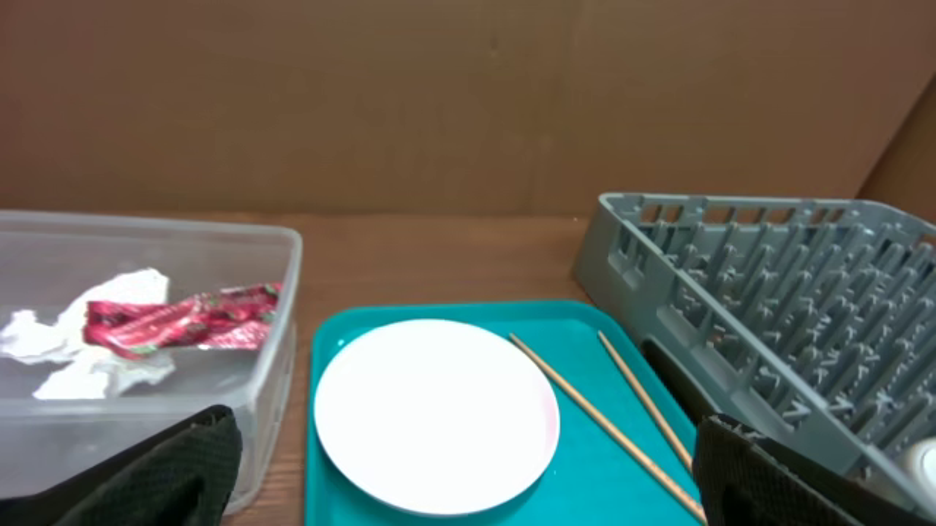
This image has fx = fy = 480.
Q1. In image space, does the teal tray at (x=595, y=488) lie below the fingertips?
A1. yes

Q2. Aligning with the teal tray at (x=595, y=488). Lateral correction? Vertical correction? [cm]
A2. 9 cm right, 23 cm down

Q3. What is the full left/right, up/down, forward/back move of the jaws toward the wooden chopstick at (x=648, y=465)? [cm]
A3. 14 cm right, 23 cm down, 19 cm forward

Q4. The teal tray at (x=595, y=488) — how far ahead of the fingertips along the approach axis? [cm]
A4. ~17 cm

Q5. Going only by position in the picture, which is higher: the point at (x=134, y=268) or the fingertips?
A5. the point at (x=134, y=268)

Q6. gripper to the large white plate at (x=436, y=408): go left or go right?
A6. left

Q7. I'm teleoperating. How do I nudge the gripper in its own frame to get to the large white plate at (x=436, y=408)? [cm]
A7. 3 cm left, 20 cm down, 22 cm forward

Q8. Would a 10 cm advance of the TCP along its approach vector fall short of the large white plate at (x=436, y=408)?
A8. yes

